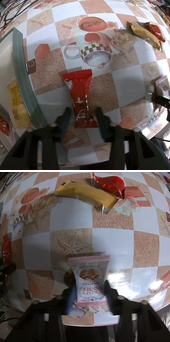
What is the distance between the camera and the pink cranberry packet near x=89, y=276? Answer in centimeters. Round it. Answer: 10
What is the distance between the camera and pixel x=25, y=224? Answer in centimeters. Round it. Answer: 11
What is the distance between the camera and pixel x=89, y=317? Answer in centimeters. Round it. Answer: 13
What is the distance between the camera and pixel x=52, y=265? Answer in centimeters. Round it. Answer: 12
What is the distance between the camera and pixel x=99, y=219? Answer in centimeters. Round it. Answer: 11
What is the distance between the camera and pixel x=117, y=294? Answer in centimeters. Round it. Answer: 8
